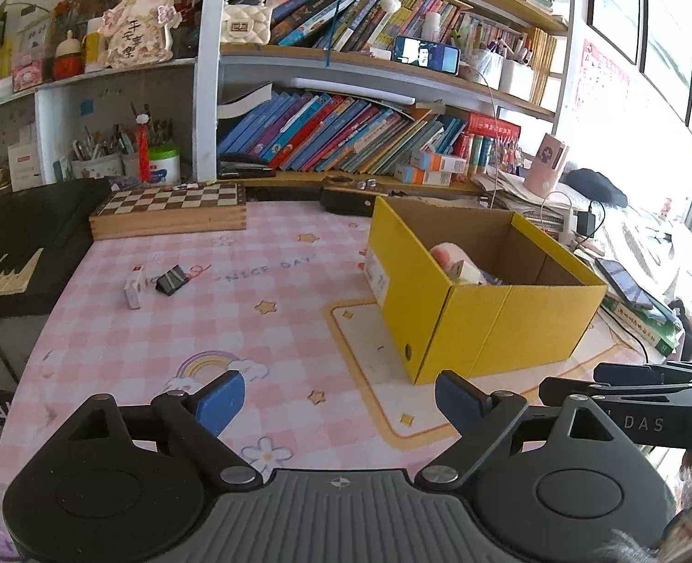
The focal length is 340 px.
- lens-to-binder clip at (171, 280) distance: 402 mm
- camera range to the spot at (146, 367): 294 mm
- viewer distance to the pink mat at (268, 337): 361 mm
